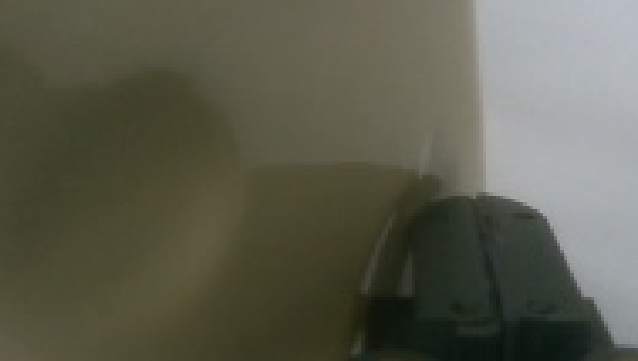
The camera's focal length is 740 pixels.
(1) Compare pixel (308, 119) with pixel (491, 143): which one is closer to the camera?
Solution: pixel (308, 119)
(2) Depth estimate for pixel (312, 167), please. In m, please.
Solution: 0.096
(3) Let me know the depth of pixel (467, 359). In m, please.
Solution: 0.075
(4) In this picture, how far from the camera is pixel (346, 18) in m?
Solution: 0.093
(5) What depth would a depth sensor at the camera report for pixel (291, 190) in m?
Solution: 0.095
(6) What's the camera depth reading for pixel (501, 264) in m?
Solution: 0.087
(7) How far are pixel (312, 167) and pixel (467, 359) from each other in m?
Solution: 0.033
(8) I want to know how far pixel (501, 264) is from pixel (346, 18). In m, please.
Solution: 0.036
